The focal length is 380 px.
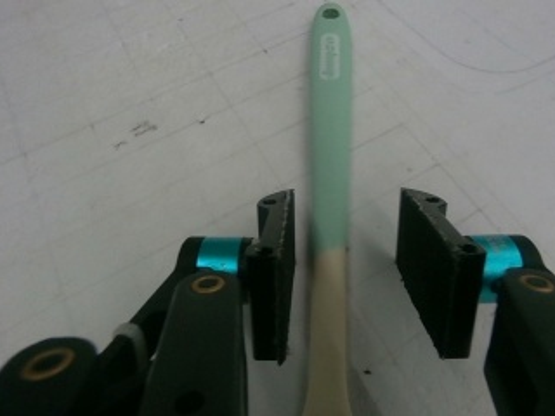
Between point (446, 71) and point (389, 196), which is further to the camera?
point (446, 71)

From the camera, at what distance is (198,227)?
11.7cm

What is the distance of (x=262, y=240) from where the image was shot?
0.241 feet

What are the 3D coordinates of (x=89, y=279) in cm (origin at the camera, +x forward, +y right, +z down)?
(11.3, -5.4, 2.1)

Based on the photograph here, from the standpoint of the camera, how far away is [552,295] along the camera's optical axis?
5.9cm

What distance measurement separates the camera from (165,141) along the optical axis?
13.4cm

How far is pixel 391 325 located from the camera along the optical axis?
9.8 cm

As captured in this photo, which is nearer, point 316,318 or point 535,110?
point 316,318

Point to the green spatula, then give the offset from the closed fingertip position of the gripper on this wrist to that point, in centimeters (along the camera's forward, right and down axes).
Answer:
(330,130), offset (1.1, -0.1, -3.2)

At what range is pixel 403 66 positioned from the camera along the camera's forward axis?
139 millimetres

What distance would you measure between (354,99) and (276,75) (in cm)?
3.1

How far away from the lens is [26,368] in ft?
0.175

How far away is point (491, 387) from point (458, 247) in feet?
0.089

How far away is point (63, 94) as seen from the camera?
14.9 centimetres

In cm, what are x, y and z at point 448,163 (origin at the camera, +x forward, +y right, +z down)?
(11.8, 5.6, -1.4)

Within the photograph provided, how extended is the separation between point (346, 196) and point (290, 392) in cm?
5.6

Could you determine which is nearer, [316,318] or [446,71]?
[316,318]

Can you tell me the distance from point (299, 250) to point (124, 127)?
0.258 ft
